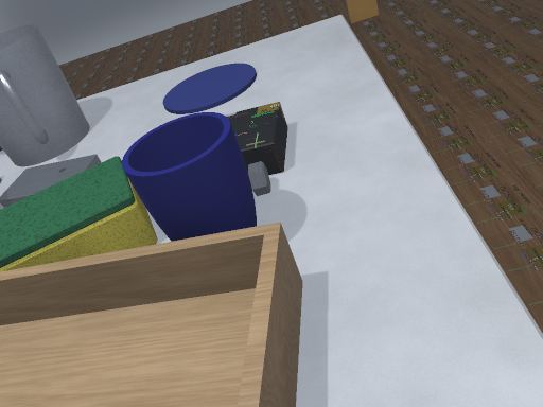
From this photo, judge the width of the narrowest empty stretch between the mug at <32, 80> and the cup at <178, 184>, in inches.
approximately 8.2 in
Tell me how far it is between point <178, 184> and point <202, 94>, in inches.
approximately 10.7 in
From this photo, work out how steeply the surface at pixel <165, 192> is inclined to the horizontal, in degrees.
approximately 89 deg
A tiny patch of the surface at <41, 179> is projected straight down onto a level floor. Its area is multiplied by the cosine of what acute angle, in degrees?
approximately 0 deg
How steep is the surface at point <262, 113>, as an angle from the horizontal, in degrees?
approximately 0 deg
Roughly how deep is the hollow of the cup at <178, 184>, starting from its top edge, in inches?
approximately 2.6 in
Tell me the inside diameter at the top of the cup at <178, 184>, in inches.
approximately 2.1 in
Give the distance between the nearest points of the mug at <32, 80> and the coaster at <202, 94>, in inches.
approximately 3.3 in
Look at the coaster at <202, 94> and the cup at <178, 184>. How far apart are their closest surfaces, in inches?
approximately 7.0 in
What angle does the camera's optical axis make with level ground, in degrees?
approximately 34 deg
